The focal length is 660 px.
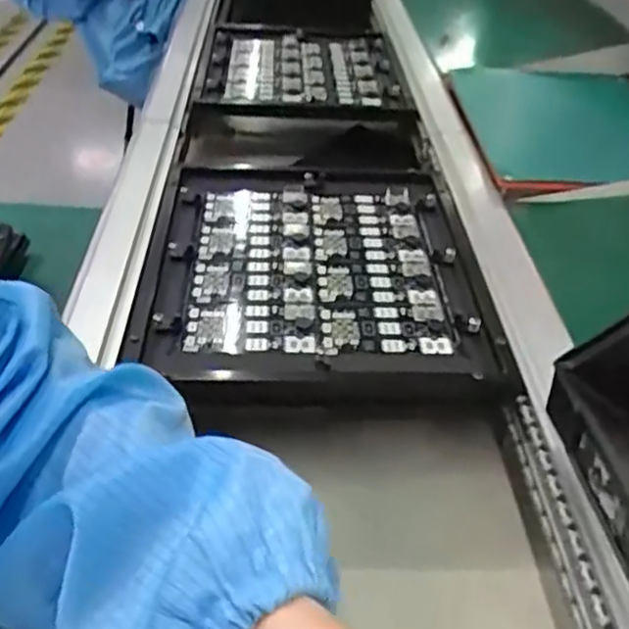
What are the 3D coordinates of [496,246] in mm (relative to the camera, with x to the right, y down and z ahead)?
(166, -62, 605)

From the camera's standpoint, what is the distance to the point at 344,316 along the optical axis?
51.0cm

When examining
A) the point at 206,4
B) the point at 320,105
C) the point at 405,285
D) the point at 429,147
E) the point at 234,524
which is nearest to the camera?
the point at 234,524

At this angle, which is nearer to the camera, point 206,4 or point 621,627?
point 621,627

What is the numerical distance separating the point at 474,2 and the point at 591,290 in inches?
32.35

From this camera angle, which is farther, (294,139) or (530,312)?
(294,139)

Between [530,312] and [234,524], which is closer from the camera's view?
[234,524]

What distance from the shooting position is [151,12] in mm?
1650

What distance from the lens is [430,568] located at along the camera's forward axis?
471 millimetres

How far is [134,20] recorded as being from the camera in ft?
5.452

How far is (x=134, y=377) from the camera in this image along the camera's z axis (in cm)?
34.3

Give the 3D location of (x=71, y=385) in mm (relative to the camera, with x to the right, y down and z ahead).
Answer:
(-117, 34, 318)

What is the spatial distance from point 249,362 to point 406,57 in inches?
27.65

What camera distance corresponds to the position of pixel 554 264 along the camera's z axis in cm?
72.4

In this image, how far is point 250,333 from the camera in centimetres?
49.4

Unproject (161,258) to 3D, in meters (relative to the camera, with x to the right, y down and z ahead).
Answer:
(-0.127, -0.047, 0.550)

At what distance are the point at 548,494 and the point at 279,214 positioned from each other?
13.64 inches

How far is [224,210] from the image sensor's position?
0.616 metres

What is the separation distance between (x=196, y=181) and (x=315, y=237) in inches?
5.67

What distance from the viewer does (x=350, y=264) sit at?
0.568m

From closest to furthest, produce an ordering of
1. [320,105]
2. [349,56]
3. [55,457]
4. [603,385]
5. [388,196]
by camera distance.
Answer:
[55,457]
[603,385]
[388,196]
[320,105]
[349,56]

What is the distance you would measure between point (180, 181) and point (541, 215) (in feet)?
1.197

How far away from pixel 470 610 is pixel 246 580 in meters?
0.288
